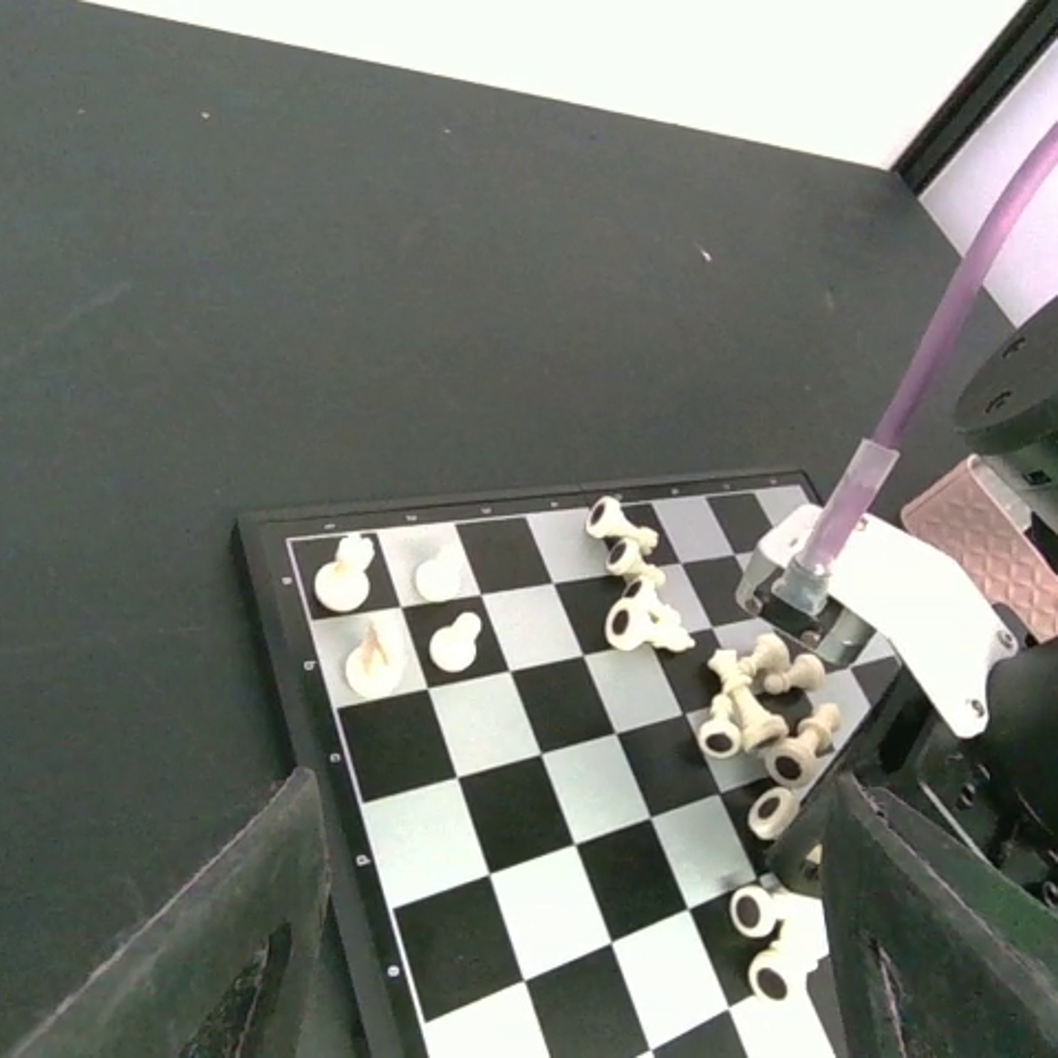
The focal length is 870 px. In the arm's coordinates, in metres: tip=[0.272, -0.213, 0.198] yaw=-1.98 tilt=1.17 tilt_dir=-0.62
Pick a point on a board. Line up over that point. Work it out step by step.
Board: at (547, 849)
Where the gripper would land: (279, 1052)
Offset right in the image ≈ 0.069 m
Offset up in the image ≈ 0.059 m
Image right, in the arm's axes = (cos(yaw), sin(yaw)) = (cos(-1.98), sin(-1.98)) = (-0.398, -0.917)
Image up, in the arm's axes = (-sin(yaw), cos(yaw)) = (0.917, -0.398)
Move = offset right × image right + offset up × image up = 0.069 × (-0.398, -0.917) + 0.059 × (0.917, -0.398) = (0.027, -0.087) m
Target = tip + move = (0.272, -0.213) + (0.027, -0.087) = (0.299, -0.300) m
Distance to move = √(0.027² + (-0.087)²) = 0.091 m
Lined up to begin with (within 0.02 m)? 0.091 ≥ 0.02, so no
